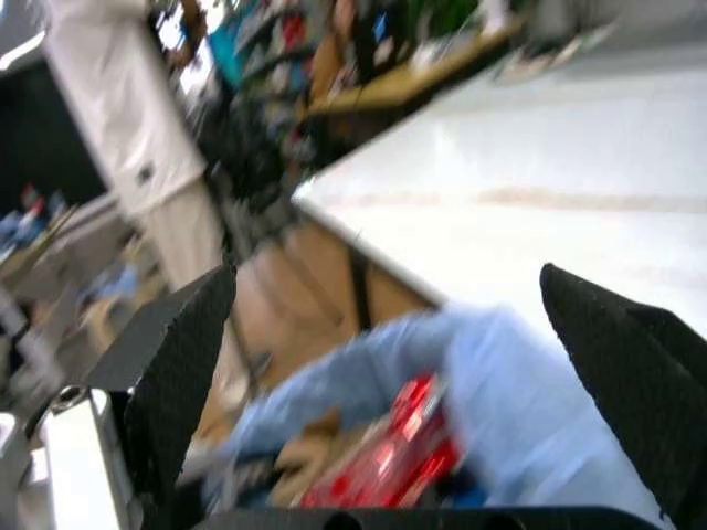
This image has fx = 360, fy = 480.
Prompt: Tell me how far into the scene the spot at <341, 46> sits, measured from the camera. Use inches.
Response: 83.8 inches

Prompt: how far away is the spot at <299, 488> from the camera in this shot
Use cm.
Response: 23.4 centimetres

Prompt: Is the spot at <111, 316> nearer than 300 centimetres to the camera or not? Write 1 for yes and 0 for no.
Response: 1

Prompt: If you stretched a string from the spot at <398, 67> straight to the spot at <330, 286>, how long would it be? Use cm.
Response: 99.9 centimetres

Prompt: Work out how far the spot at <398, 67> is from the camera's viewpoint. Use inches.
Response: 76.4 inches

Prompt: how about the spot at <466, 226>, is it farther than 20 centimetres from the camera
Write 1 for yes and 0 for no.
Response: 1

